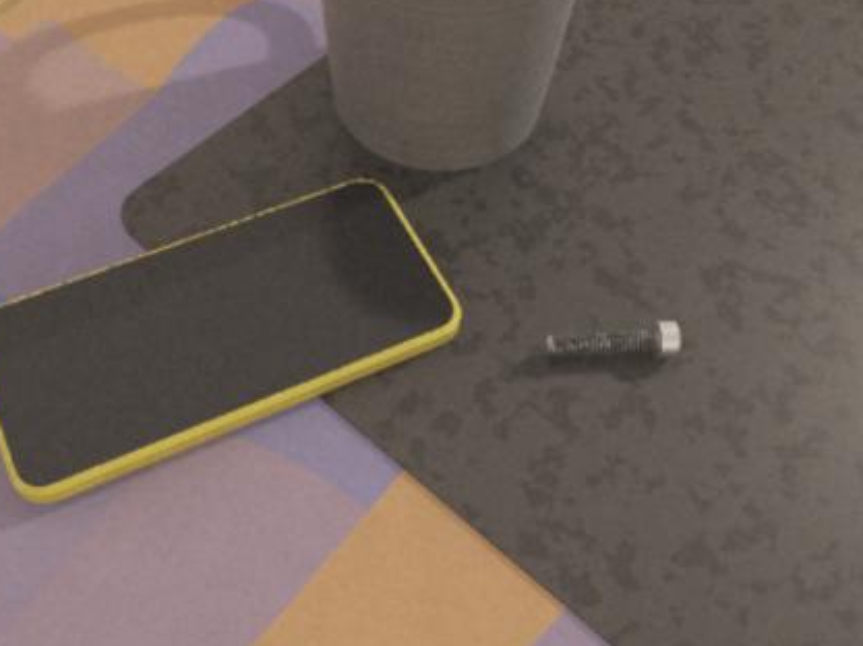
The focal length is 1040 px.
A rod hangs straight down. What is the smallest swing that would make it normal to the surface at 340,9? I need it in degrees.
86
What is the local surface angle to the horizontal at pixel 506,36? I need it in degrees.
87
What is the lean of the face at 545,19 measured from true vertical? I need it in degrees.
4
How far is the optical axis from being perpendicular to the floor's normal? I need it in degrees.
56
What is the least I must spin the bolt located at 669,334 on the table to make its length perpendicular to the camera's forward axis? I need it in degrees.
5
